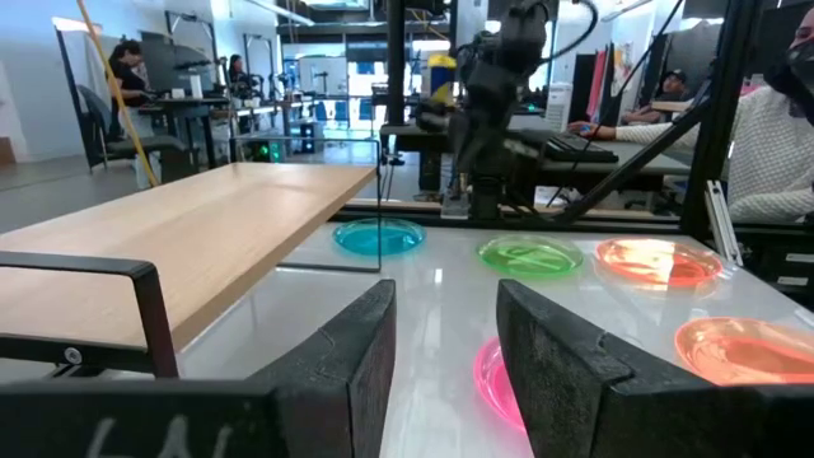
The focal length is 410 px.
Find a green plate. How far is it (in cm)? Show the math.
Position in the image: (524, 255)
Edge pixels: (480, 256), (583, 256)
Apparent size = 583 - 480 = 103 px
True size ≈ 15.4 cm
Depth = focal length × true size / apparent size = 410 × 15.4 / 103 = 61.3 cm
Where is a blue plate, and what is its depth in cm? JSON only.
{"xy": [354, 234], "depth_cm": 68.9}
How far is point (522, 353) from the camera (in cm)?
8.7
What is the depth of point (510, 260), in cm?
59.8
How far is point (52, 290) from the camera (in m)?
0.20
